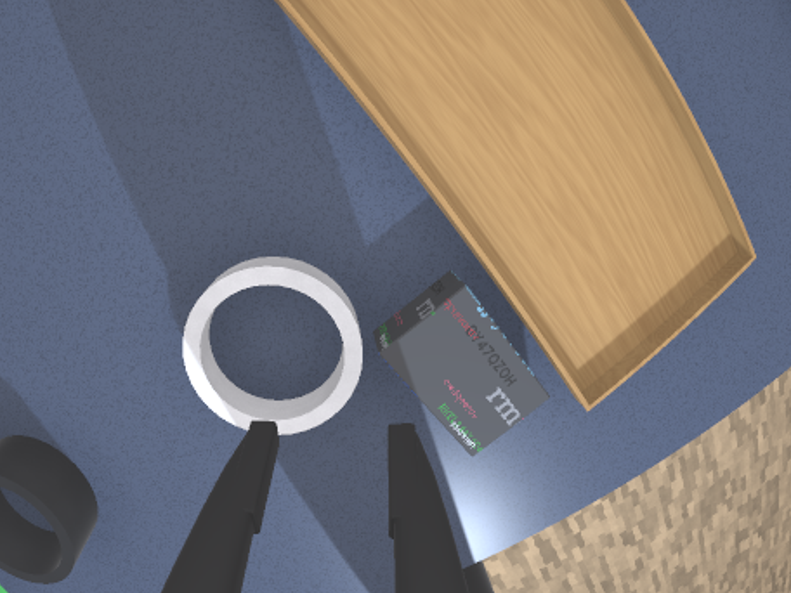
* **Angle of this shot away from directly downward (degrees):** 17 deg
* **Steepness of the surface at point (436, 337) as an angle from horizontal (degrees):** 0 deg
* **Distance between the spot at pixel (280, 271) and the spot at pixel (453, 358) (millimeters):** 97mm
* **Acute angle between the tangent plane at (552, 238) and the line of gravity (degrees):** 90 deg
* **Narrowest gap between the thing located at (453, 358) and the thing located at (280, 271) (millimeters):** 7mm
